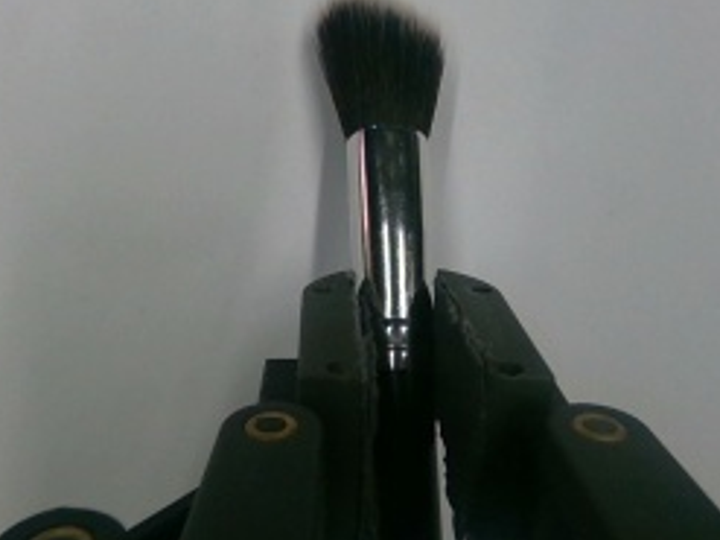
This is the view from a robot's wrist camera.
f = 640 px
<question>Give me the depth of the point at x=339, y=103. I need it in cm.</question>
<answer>10.7</answer>
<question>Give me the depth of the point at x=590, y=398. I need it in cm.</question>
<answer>12.9</answer>
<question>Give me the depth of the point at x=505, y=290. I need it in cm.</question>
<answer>13.2</answer>
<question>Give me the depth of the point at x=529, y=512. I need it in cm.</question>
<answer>7.6</answer>
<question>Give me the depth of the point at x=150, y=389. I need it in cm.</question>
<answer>12.7</answer>
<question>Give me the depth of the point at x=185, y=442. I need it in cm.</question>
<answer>12.5</answer>
